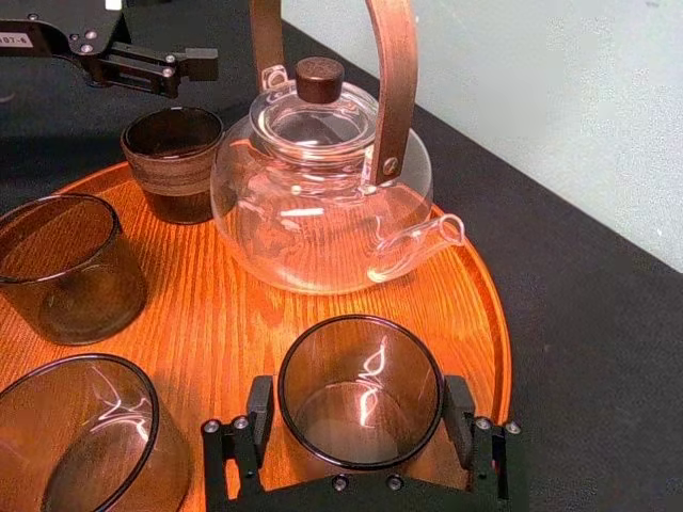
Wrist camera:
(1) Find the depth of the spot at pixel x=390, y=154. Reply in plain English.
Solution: The spot at pixel x=390, y=154 is at a depth of 20.0 cm.
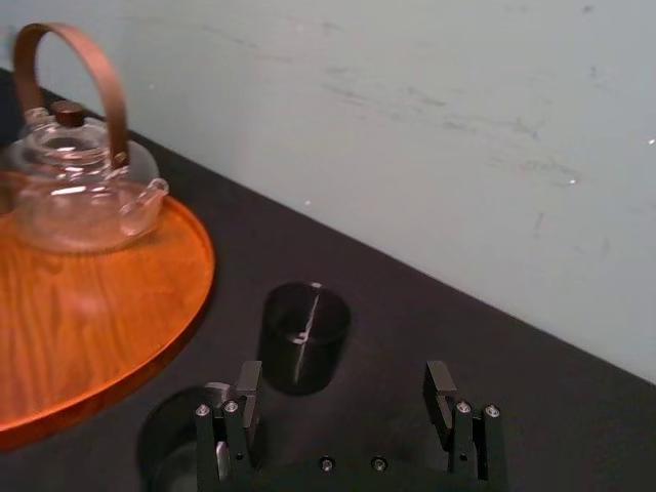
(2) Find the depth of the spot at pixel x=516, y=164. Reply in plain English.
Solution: The spot at pixel x=516, y=164 is at a depth of 38.5 cm.
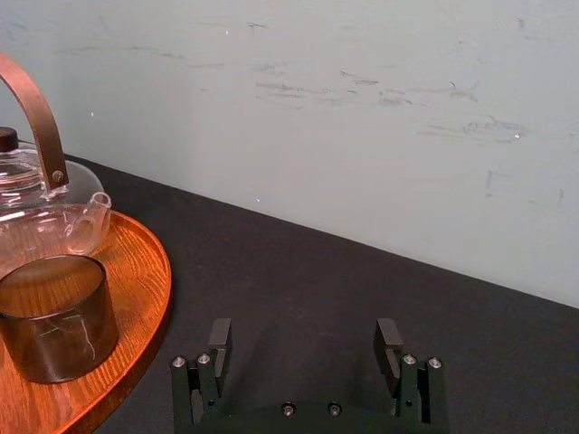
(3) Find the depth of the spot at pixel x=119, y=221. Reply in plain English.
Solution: The spot at pixel x=119, y=221 is at a depth of 40.0 cm.
